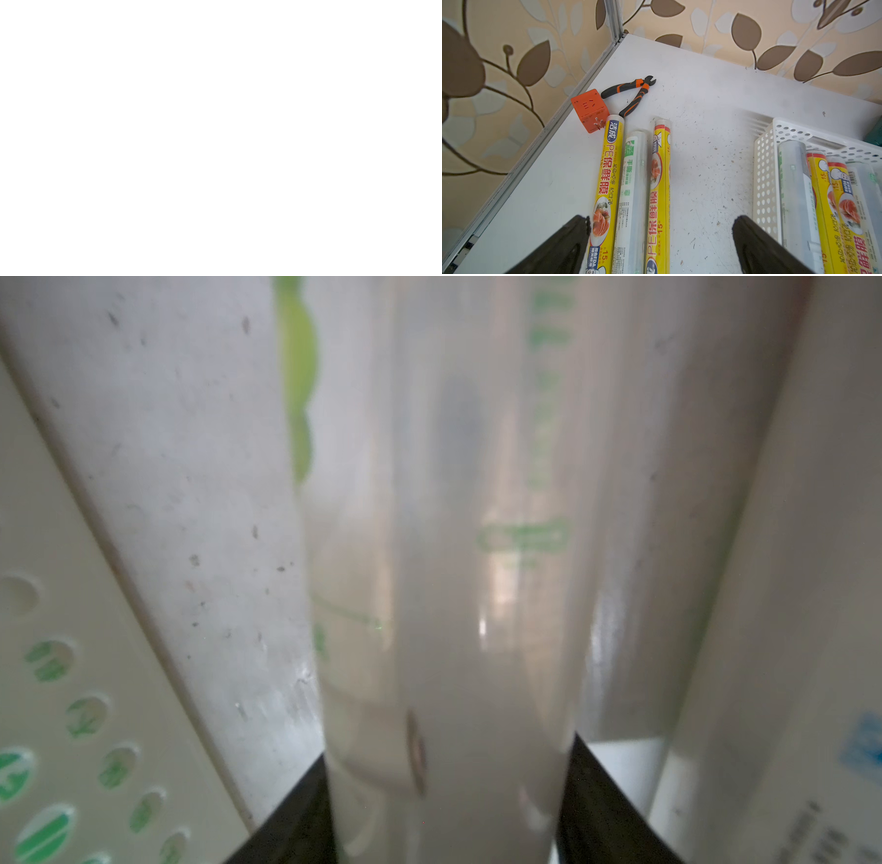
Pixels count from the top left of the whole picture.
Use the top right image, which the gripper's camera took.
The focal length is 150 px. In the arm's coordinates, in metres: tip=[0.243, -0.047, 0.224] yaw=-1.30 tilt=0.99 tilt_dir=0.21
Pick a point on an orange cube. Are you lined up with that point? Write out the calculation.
Orange cube: at (590, 111)
Spot straight below the gripper: (650, 227)
Error right in the picture ≈ -0.134 m
Error up in the picture ≈ 0.198 m
Picture right, in the arm's axes = (cos(yaw), sin(yaw)) = (cos(-1.30), sin(-1.30)) = (0.267, -0.964)
Picture up, in the arm's axes = (-sin(yaw), cos(yaw)) = (0.964, 0.267)
Move = error right × picture right + error up × picture up = -0.134 × (0.267, -0.964) + 0.198 × (0.964, 0.267) = (0.155, 0.182) m
New position = tip + move = (0.243, -0.047) + (0.155, 0.182) = (0.398, 0.135) m
Length of the move = √(0.155² + 0.182²) = 0.239 m
Lined up (within 0.02 m)? 0.239 ≥ 0.02, so no
